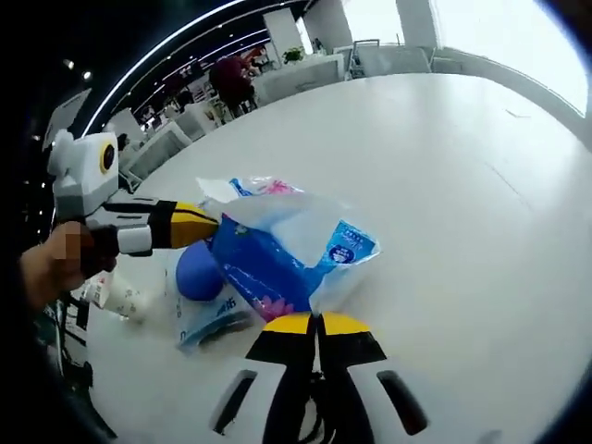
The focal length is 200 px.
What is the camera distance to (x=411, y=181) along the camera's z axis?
0.819ft

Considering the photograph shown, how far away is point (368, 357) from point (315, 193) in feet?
0.794

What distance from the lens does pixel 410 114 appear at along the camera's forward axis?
385mm

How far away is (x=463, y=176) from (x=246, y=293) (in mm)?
324

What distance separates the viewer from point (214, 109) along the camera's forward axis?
2.215 meters

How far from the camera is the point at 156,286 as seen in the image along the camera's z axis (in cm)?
25.7

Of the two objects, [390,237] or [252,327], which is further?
[390,237]

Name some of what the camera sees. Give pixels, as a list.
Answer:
- blue tissue pack [282,254]

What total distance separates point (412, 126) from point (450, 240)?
28.8cm

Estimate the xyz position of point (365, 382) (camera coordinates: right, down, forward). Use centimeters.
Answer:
(1.8, 5.3, 4.8)

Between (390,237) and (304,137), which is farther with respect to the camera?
(304,137)

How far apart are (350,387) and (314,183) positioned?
0.916ft

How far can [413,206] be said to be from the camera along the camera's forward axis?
0.735ft

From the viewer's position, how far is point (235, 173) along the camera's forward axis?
402mm

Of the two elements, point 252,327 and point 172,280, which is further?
point 172,280

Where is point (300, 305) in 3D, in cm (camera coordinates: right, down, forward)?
(-0.8, 4.9, 11.4)

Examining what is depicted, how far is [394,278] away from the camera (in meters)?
0.179

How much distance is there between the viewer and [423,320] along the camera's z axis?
145mm
